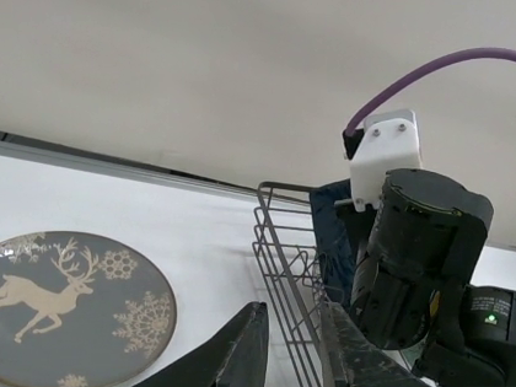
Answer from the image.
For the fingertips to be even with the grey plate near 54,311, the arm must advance seven inches.
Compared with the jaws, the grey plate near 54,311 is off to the left.
